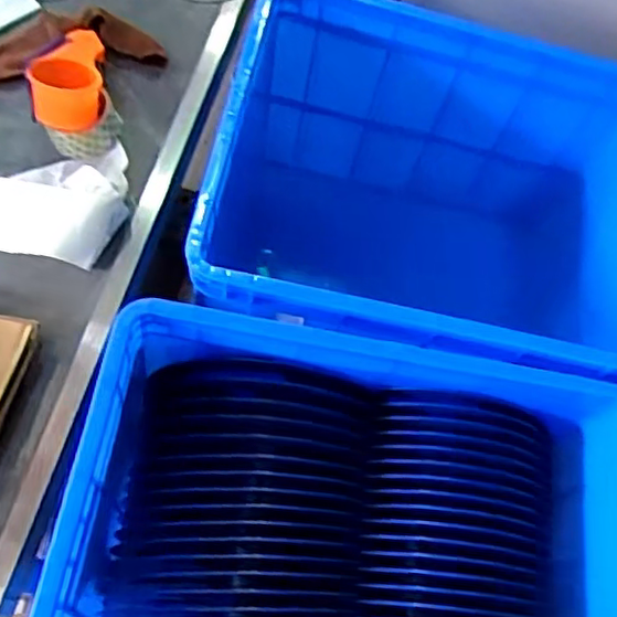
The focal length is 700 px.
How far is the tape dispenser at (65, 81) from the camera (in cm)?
84.1
